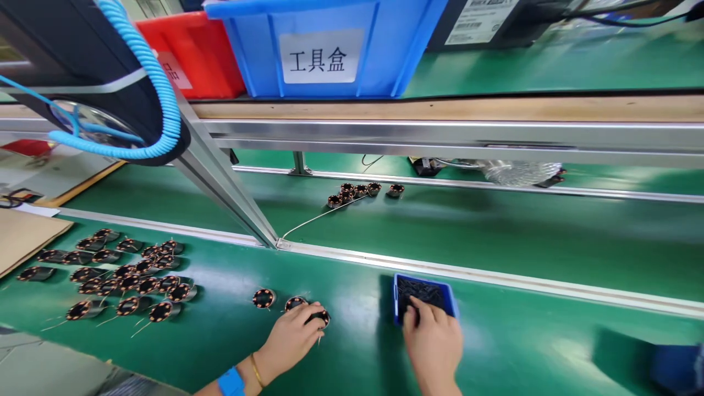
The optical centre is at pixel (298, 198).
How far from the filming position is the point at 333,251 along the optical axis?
0.534 meters

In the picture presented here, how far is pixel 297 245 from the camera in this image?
55.4 cm

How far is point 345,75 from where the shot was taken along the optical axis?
0.118m

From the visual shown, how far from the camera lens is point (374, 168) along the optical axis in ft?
2.669

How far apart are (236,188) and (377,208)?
0.558 m

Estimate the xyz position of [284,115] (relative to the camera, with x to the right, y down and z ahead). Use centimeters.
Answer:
(-1.2, -9.8, 15.4)

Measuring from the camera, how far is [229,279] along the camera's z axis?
505 mm

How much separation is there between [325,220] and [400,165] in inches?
19.77

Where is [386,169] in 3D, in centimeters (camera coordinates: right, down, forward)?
(41.0, -17.9, 80.0)

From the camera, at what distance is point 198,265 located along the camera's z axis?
551 mm

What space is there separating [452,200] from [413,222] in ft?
0.637

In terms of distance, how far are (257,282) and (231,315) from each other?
114 millimetres

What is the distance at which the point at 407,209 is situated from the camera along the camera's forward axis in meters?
0.643

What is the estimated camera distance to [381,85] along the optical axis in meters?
0.117

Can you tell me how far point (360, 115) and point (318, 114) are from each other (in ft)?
0.112

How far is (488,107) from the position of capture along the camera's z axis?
0.397 feet

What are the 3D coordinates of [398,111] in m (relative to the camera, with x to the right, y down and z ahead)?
(0.076, -0.088, 0.132)
